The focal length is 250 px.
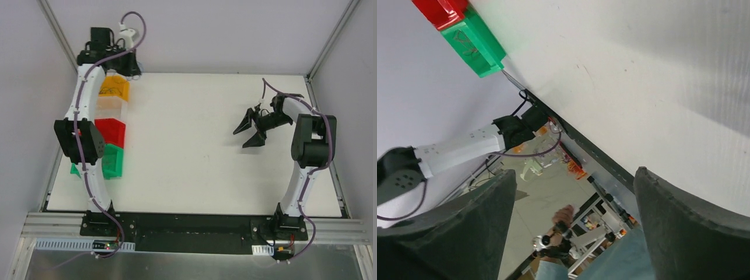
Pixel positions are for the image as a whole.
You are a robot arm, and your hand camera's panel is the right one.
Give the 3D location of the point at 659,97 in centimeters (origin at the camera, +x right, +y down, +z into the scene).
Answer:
(7.0, -3.2, 18.0)

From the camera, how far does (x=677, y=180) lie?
0.273 metres

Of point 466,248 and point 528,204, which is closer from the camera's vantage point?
point 466,248

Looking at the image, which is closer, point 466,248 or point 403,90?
point 466,248

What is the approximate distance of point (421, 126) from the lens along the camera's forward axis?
2.930 feet

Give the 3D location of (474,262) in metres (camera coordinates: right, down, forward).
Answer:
(-0.032, 0.044, 0.090)

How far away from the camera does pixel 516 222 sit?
3.306 meters

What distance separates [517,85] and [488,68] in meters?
0.284

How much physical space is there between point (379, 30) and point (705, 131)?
0.814 meters

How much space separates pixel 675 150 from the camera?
0.222 m

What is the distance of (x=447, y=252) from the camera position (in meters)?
0.072

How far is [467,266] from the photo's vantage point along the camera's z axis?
0.277 feet

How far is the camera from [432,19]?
0.520 metres

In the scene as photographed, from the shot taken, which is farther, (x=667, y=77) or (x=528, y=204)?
(x=528, y=204)

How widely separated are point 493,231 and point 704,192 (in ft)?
0.688

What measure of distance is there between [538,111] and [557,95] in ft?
0.809

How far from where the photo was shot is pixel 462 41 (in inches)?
24.72
